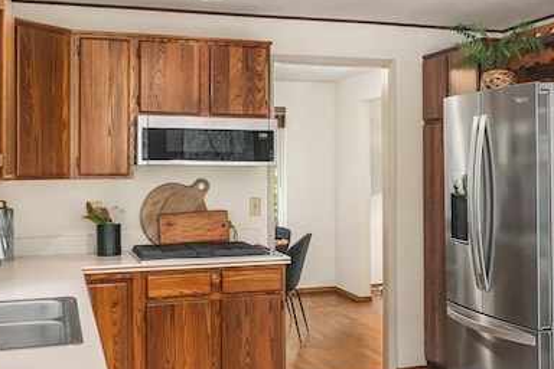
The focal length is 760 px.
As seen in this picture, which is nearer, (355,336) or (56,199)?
(56,199)

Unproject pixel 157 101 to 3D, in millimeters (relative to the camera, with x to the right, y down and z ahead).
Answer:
(-659, -462, 4332)

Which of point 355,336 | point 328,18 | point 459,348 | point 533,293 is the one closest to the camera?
point 533,293

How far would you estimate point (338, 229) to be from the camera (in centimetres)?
844

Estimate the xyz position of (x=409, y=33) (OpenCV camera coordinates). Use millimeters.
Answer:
(868, -991, 4961)

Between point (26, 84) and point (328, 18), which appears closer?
point (26, 84)

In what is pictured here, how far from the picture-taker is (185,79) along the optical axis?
436cm

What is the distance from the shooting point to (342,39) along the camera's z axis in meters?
4.87

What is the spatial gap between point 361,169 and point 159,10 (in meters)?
3.81

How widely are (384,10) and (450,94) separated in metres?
0.64

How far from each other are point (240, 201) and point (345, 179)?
363cm

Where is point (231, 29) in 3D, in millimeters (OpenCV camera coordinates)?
(-273, -947, 4715)

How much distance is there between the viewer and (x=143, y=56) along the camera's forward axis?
14.1ft

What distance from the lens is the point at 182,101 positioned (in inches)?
172

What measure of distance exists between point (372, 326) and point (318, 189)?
2.21 metres

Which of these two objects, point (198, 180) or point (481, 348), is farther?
point (198, 180)

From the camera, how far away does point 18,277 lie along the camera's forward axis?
11.8ft

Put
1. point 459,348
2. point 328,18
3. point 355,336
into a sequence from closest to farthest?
1. point 459,348
2. point 328,18
3. point 355,336

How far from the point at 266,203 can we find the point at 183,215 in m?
0.55

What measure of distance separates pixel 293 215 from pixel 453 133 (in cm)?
440

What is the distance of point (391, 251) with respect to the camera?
496 cm

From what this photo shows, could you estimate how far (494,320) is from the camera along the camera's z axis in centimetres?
368

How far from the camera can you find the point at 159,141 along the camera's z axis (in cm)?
429
